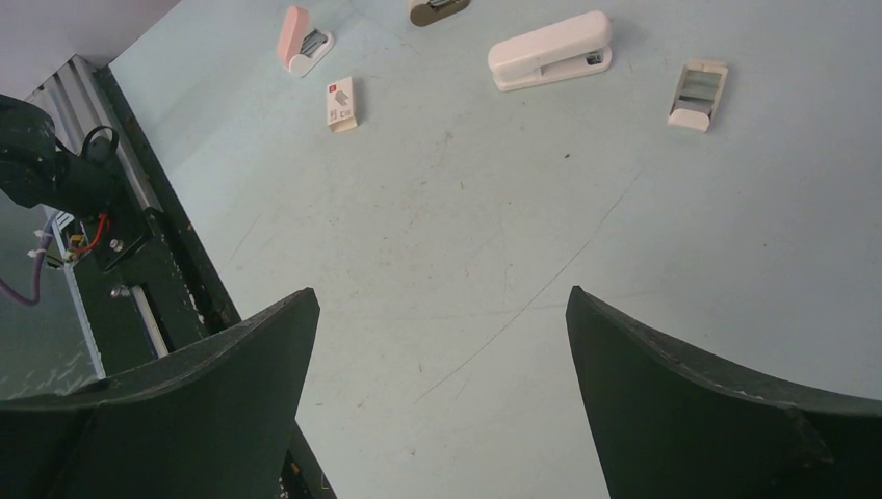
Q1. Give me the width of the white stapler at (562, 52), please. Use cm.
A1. 4.9 centimetres.

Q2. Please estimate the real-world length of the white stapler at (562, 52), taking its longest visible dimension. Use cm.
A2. 10.1 centimetres.

